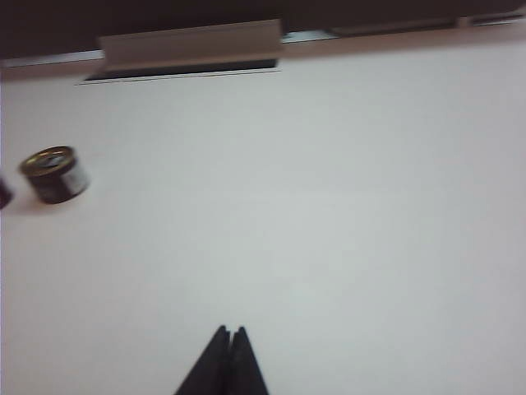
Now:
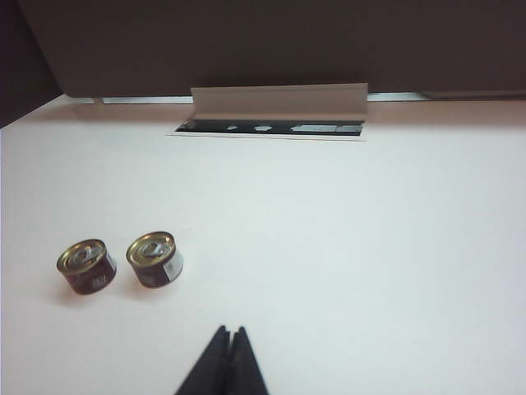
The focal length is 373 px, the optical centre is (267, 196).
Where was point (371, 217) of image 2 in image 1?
[284, 123]
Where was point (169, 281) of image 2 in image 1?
[72, 195]
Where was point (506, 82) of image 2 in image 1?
[405, 12]
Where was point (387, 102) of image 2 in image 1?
[301, 42]
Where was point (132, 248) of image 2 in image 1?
[27, 163]
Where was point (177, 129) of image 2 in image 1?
[85, 79]
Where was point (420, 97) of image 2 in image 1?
[332, 36]
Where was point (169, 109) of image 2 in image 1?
[78, 65]
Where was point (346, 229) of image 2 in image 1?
[260, 134]
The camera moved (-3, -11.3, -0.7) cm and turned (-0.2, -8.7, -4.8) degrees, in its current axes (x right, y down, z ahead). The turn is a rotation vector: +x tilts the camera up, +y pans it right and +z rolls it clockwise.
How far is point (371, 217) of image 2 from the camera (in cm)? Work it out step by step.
In image 1: (284, 123)
Lens distortion: small
With the camera's turn undone = (284, 123) rotated by (0.2, 8.7, 4.8) degrees = (348, 124)
Parallax in y = 124 - 217 = -93 px
Pixels from centre = 124 - 196 = -72 px
Depth = (focal length * move down - pixels from centre * move ahead) / parallax = (373 * (-11.3) - (-72) * (-0.7)) / (-93) = (-4214.9 - 50.4) / (-93) = -4265.3 / (-93) = 45.9 cm
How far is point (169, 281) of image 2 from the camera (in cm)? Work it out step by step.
In image 1: (72, 195)
Lens distortion: small
With the camera's turn undone = (72, 195) rotated by (0.2, 8.7, 4.8) degrees = (140, 181)
Parallax in y = 181 - 281 = -100 px
Pixels from centre = 181 - 196 = -15 px
Depth = (focal length * move down - pixels from centre * move ahead) / parallax = (373 * (-11.3) - (-15) * (-0.7)) / (-100) = (-4214.9 - 10.5) / (-100) = -4225.4 / (-100) = 42.3 cm
